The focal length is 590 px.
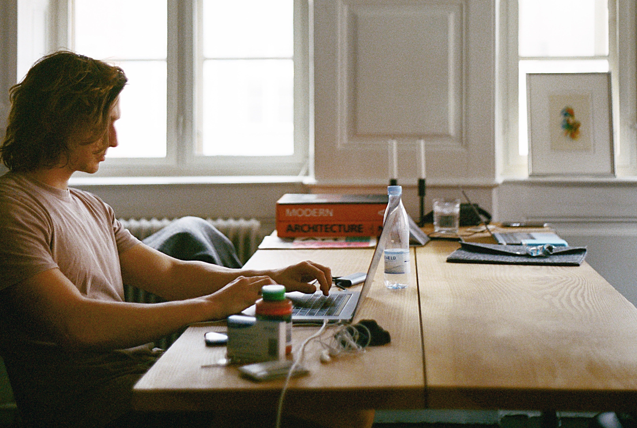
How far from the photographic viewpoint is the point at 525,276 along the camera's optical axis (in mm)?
1430

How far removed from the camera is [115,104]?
4.55 feet

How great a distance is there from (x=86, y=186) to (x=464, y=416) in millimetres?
1868

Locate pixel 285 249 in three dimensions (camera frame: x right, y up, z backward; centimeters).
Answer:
(-10, -11, -187)

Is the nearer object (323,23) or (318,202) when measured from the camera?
(318,202)

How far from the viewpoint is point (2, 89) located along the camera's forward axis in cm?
255

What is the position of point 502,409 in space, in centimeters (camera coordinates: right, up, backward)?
(24, -25, -76)

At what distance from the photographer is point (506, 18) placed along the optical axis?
2702 millimetres

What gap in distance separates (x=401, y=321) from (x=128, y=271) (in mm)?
816

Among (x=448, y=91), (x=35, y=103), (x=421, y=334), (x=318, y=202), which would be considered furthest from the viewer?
(x=448, y=91)

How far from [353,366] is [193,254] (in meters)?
1.06

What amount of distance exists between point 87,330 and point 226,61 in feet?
6.74

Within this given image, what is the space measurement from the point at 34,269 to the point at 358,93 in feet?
5.57

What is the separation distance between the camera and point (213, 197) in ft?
8.54

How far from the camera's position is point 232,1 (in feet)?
9.34

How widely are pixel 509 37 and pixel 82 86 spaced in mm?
2066

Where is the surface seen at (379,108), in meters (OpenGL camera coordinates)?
(0.25, 0.44, -2.48)

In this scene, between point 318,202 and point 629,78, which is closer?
point 318,202

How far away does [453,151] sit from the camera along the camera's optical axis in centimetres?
247

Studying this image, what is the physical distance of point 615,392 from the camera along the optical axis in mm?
734

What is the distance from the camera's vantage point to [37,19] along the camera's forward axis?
2731 mm

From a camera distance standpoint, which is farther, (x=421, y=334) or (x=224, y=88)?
(x=224, y=88)

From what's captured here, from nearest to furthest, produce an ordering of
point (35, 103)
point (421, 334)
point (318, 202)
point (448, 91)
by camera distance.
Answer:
point (421, 334)
point (35, 103)
point (318, 202)
point (448, 91)
